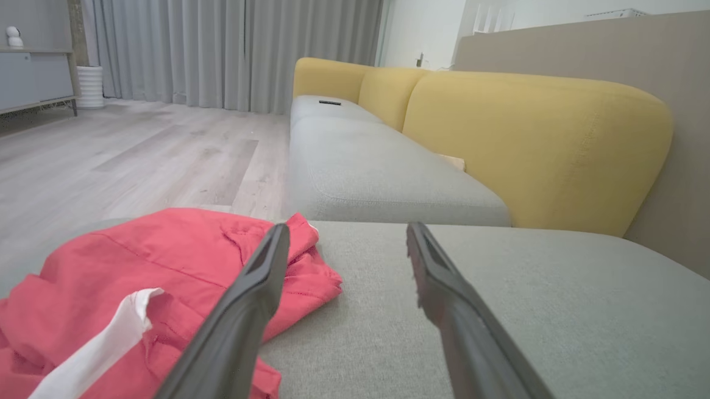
The surface at <624, 7> is at a depth of 43.7 inches.
From where the picture was taken, the surface at <78, 329> is about 7.2 inches away.
The scene depth at the surface at <576, 86> is 30.0 inches.
